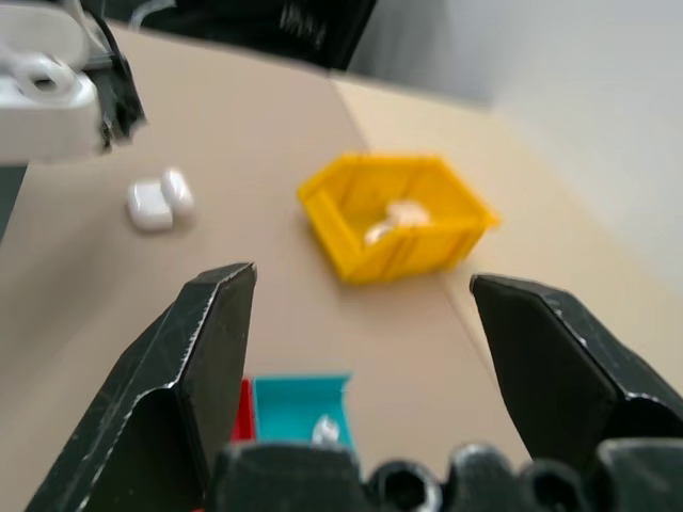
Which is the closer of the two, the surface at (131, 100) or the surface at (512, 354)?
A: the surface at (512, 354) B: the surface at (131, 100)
A
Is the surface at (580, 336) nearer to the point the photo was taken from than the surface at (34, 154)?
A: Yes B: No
A
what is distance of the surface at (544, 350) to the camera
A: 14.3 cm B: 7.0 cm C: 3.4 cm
B
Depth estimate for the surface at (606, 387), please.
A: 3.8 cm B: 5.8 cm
B
